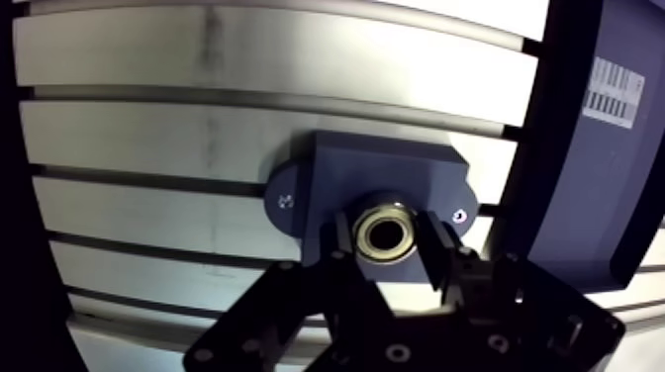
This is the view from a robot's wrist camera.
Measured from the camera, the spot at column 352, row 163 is 17.1 cm away.
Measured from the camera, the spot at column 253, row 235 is 21.5 cm away.
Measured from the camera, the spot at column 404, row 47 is 16.9 cm away.
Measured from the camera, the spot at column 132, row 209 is 20.6 cm away.
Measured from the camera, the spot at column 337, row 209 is 18.1 cm away.
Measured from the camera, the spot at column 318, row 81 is 17.6 cm away.
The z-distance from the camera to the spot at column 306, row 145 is 19.1 cm.
